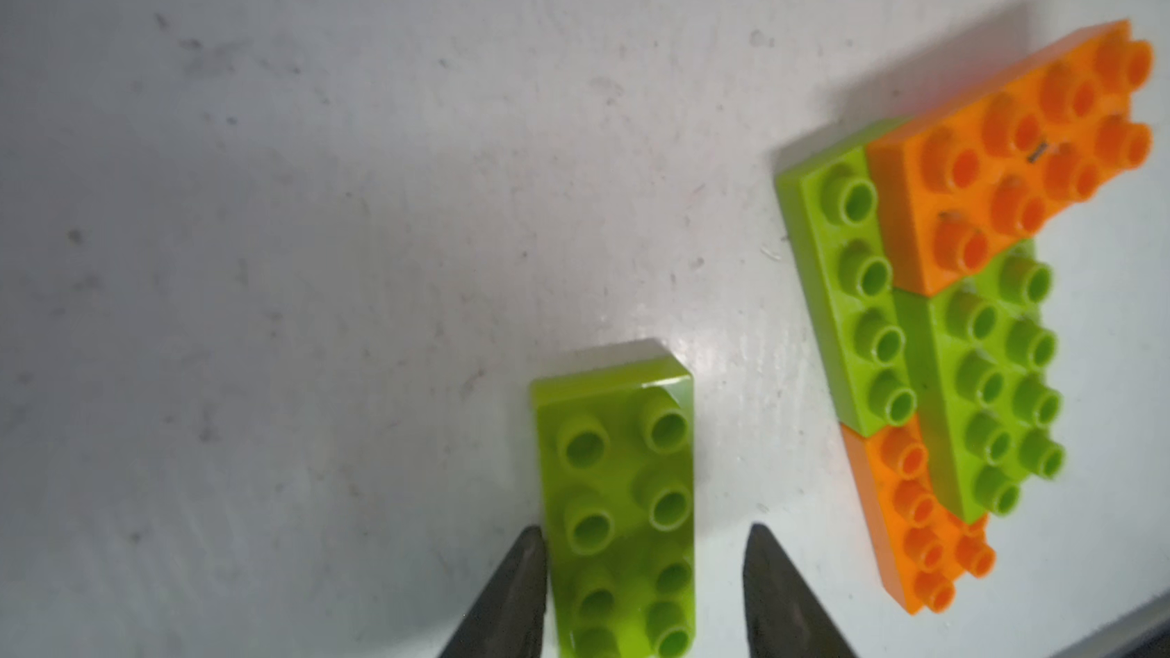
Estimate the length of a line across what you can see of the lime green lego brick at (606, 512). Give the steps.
True span ~ 2.8 cm
Endpoints: (544, 519), (693, 504)
Span in the image = sqrt((693 - 544)**2 + (519 - 504)**2) = 150 px
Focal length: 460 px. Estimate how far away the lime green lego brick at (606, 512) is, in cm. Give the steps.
Depth = focal length * true span / span in the image = 460 * 2.8 / 150 = 8.6 cm
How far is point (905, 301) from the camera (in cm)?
10.2
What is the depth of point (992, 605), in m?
0.160
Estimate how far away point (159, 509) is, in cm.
7.5
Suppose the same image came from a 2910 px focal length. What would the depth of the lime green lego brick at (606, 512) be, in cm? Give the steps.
Depth = focal length * true span / span in the image = 2910 * 2.8 / 150 = 54.3 cm
